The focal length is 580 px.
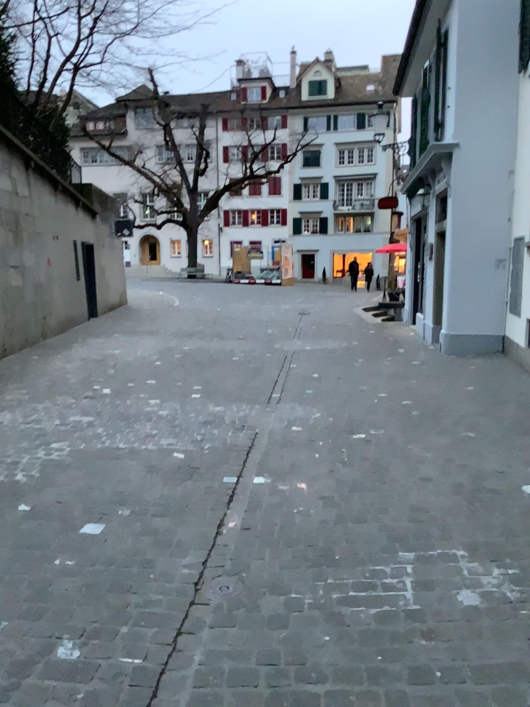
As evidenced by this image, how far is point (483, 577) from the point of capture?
2.37 meters

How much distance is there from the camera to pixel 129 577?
2.51 meters

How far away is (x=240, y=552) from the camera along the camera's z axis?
274 cm

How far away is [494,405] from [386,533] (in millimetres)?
2474

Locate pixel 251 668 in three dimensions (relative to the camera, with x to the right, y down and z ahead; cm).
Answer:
(-4, 108, 193)

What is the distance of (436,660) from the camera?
1922mm

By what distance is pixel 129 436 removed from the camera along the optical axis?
449 centimetres

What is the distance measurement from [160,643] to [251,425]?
2767 millimetres

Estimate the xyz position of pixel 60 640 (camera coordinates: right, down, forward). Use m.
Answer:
(-0.73, 1.06, 2.08)

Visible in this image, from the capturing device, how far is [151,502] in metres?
3.31

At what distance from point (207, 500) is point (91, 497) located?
0.67 meters

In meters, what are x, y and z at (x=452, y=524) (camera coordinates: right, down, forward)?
(0.93, 0.89, 2.86)

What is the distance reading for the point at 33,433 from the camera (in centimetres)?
455

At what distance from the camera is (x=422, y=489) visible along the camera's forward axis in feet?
10.9

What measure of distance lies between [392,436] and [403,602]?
2.16 metres

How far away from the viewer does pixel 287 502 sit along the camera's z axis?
329cm

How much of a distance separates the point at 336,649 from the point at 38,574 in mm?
1338
